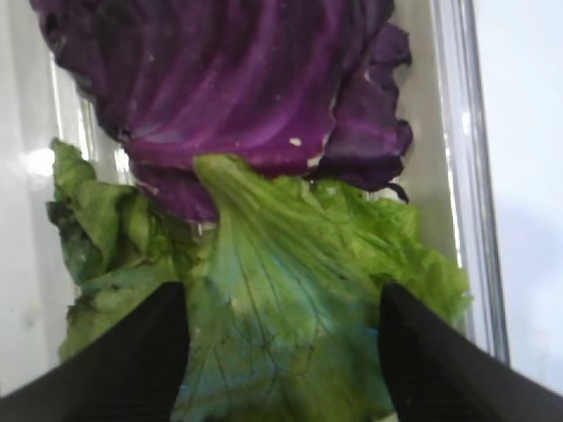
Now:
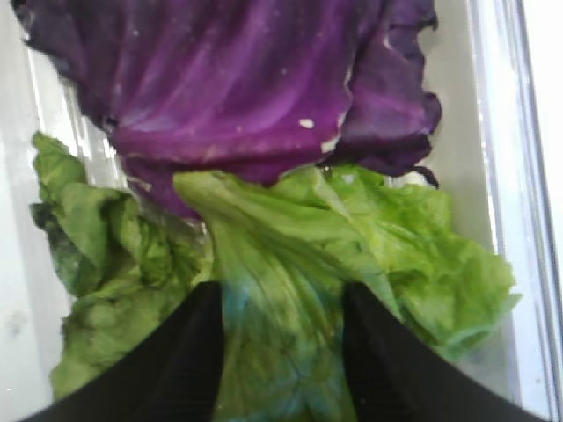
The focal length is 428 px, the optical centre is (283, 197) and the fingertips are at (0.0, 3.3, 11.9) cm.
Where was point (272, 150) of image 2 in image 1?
[265, 163]
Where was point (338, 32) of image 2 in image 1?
[325, 66]
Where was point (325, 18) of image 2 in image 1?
[315, 54]
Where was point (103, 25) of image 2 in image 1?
[123, 51]
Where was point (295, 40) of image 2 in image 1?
[288, 71]
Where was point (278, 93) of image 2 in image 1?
[272, 115]
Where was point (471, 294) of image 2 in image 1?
[434, 296]
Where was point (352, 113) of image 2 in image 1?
[335, 135]
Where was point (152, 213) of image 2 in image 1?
[158, 212]
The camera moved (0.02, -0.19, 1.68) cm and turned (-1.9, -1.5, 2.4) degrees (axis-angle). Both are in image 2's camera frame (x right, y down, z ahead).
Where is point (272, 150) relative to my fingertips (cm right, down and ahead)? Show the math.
In image 1: (265, 163)
Lens distortion: small
Corrected for the turn = (265, 163) rotated by (1.9, 1.5, -2.4) degrees = (274, 149)
Shift in x = 274 - 272 = 2 px, too small to triangulate
Estimated depth: about 10.4 cm
Right of the camera = (x - centre x) * depth / focal length = (272 - 283) * 10.4 / 428 = -0.3 cm
Down from the camera = (y - centre y) * depth / focal length = (150 - 197) * 10.4 / 428 = -1.1 cm
Offset = (right, down, depth) - fingertips = (-0.3, -1.1, 10.4) - (0.0, 3.3, 11.9) = (-0.3, -4.4, -1.5) cm
Between the fingers? no
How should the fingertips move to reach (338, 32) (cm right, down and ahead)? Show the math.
In image 1: (325, 66)
Lens distortion: small
Corrected for the turn = (325, 66) rotated by (1.9, 1.5, -2.4) degrees = (331, 48)
Shift in y = 48 - 32 = 16 px
Pixels from centre = 48 - 197 = -149 px
Depth = (focal length * move down - pixels from centre * move ahead) / shift = (428 * (-0.19) - (-149) * 1.68) / 16 = (-81.32 - (-250.32)) / 16 = 169 / 16 = 10.6 cm
Right of the camera = (x - centre x) * depth / focal length = (338 - 283) * 10.6 / 428 = 1.4 cm
Down from the camera = (y - centre y) * depth / focal length = (32 - 197) * 10.6 / 428 = -4.1 cm
Offset = (right, down, depth) - fingertips = (1.4, -4.1, 10.6) - (0.0, 3.3, 11.9) = (1.4, -7.4, -1.3) cm
Between the fingers? no
